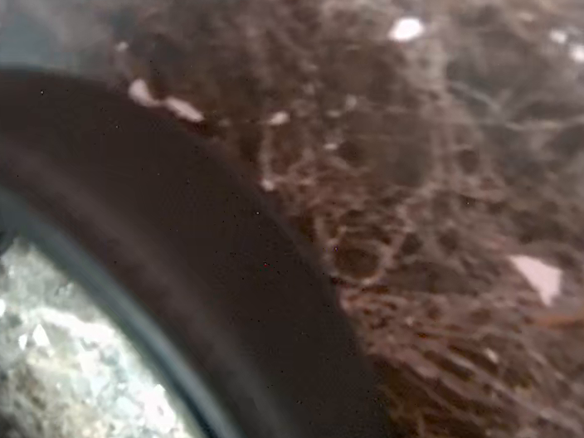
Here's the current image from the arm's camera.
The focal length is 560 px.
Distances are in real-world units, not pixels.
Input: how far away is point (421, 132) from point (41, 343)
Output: It comes to 9.4 centimetres.
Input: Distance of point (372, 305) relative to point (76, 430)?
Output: Close to 7.7 centimetres.
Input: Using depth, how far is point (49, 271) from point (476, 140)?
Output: Just about 9.1 centimetres.
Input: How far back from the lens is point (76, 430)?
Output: Estimated at 13.5 centimetres.
